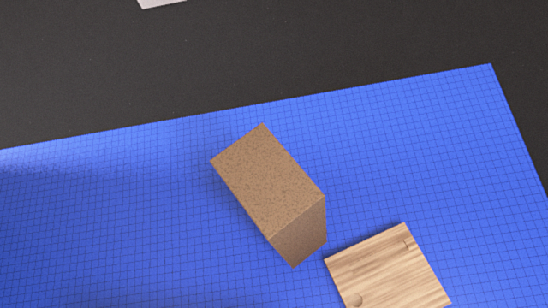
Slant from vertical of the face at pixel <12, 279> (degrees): 90
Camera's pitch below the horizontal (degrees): 66
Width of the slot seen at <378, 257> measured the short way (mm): 14
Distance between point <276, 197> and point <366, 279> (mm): 227
